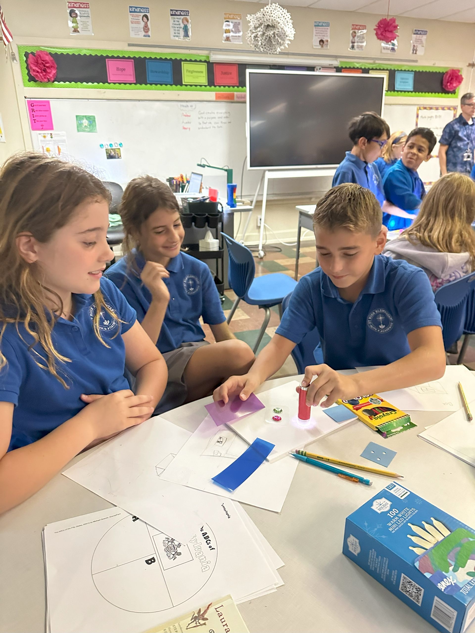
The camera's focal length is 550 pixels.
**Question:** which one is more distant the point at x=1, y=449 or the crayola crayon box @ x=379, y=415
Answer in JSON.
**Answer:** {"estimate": "crayola crayon box @ x=379, y=415"}

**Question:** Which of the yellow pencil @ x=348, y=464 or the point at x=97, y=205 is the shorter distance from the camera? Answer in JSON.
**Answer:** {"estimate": "yellow pencil @ x=348, y=464"}

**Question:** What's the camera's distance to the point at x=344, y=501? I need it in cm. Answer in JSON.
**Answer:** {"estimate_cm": 83.6}

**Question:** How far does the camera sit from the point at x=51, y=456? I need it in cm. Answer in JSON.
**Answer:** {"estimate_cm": 89.1}

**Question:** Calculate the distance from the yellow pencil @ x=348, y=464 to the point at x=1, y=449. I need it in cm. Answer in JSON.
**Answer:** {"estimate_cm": 55.2}

